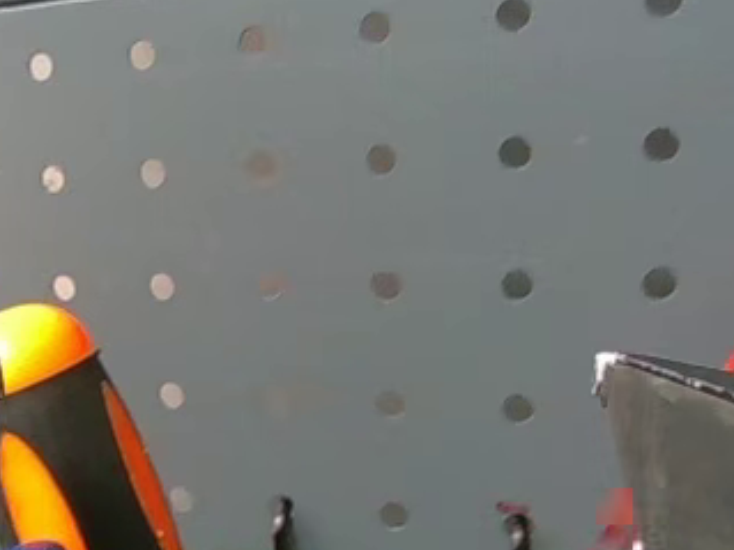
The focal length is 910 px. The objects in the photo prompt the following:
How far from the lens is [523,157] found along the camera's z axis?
7.57 inches

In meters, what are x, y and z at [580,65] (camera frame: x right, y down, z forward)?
(0.041, -0.041, 0.187)

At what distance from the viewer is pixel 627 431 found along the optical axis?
10.6 cm

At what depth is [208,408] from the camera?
0.216 meters

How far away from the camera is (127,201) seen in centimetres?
21.2

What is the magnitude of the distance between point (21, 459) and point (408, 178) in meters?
0.111

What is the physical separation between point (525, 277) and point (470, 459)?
4.2 cm

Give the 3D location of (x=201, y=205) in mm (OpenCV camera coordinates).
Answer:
(-39, -16, 209)

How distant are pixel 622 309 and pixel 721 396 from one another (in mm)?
107

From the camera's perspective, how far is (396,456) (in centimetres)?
20.8

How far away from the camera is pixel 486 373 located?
20.1 cm

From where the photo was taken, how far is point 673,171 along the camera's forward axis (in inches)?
7.35

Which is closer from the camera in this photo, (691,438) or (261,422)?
(691,438)

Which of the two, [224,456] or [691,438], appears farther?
[224,456]

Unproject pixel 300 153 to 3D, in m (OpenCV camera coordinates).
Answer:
(-0.015, -0.027, 0.202)

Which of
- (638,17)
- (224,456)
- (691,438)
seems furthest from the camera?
(224,456)

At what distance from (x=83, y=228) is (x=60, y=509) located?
11.7cm

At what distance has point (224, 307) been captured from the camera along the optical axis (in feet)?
0.695

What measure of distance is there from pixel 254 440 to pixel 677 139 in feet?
0.368

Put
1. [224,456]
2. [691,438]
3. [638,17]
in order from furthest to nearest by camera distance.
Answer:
1. [224,456]
2. [638,17]
3. [691,438]

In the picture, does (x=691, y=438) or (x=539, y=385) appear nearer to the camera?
(x=691, y=438)

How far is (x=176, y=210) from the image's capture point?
21.0 cm

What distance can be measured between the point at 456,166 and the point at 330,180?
1.08 inches
